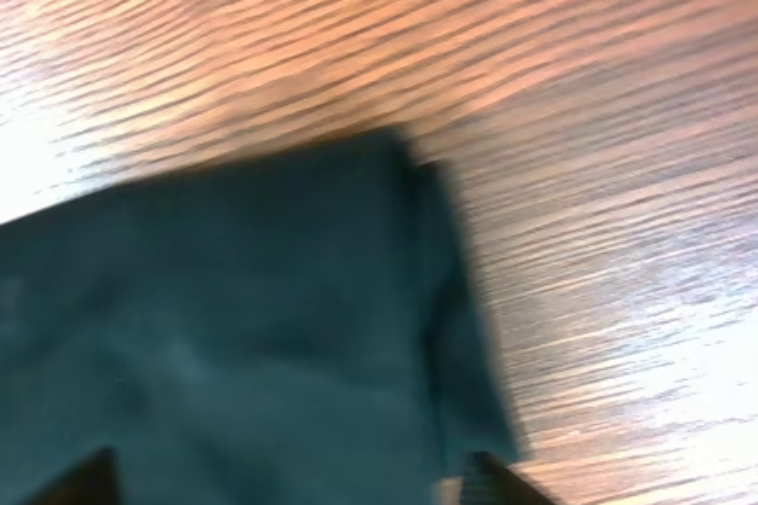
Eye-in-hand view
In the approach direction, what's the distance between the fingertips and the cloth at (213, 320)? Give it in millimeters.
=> 65
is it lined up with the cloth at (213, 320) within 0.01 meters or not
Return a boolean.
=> false
